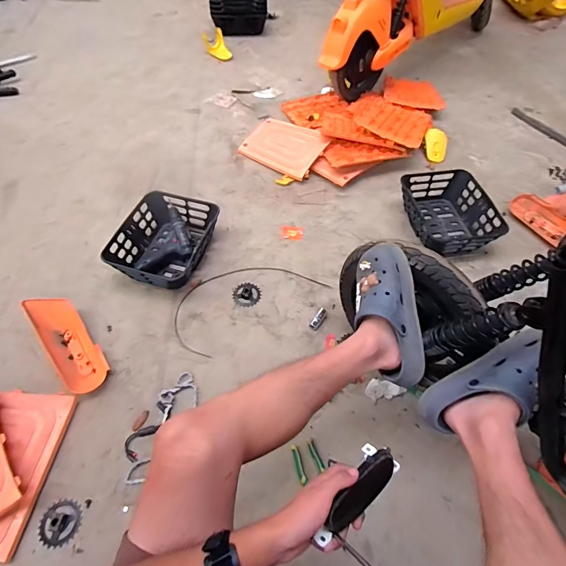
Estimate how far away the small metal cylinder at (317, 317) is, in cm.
104.4
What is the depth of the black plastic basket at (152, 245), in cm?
115.6
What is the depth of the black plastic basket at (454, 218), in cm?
124.5
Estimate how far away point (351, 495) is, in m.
0.444
